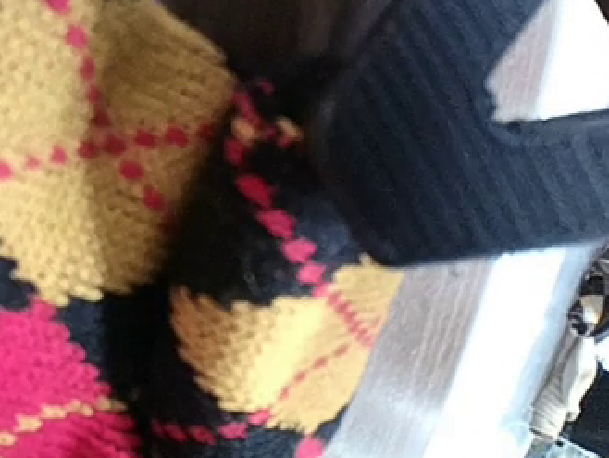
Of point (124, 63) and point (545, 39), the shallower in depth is point (124, 63).
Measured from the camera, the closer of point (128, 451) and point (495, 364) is point (128, 451).
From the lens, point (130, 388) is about 6.6 cm away.
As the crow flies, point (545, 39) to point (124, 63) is 17.0 cm.
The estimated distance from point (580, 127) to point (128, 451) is 5.7 cm.
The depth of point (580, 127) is 4.5 cm.
